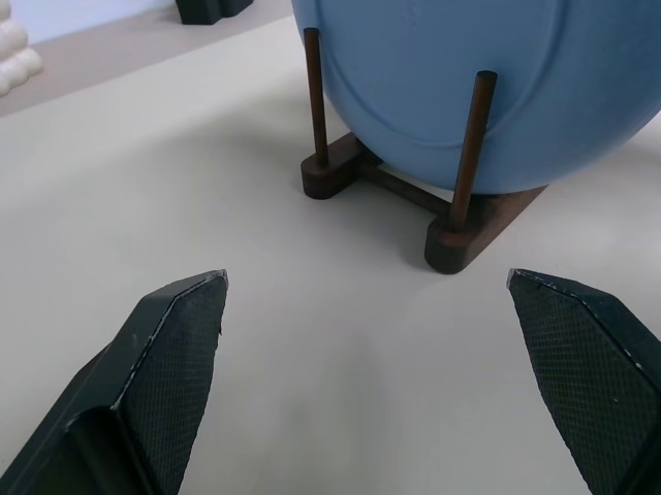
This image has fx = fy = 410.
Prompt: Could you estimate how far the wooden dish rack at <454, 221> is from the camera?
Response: Roughly 194 millimeters.

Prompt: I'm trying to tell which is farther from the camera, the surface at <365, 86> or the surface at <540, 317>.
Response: It's the surface at <365, 86>.

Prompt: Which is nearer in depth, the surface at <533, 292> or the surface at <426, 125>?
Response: That would be the surface at <533, 292>.

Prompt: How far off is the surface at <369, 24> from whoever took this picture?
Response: I'd say 182 millimeters.

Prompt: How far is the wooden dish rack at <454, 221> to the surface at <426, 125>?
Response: Straight line: 47 millimeters.

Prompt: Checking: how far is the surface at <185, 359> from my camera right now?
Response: That's 75 millimeters.

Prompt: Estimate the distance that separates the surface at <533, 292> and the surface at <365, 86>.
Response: Around 147 millimeters, point to point.

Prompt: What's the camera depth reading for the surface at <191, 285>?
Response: Roughly 83 millimeters.

